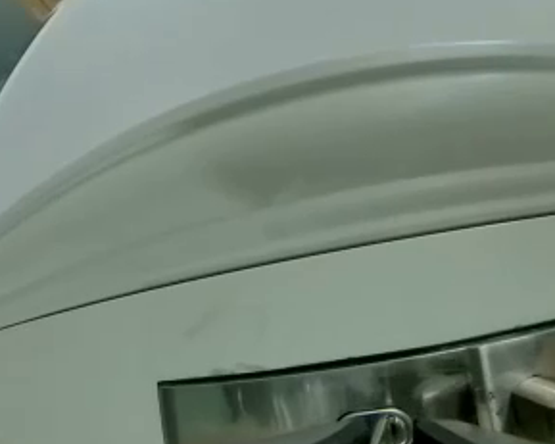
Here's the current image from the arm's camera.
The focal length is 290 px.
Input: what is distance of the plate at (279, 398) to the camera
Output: That's 12.8 centimetres.
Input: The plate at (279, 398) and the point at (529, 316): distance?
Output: It comes to 13.0 centimetres.
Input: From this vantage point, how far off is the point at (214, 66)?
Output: 21.1 centimetres or so.
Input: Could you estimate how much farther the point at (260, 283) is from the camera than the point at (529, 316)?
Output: Approximately 6.1 centimetres.
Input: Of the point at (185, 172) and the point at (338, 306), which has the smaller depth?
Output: the point at (338, 306)
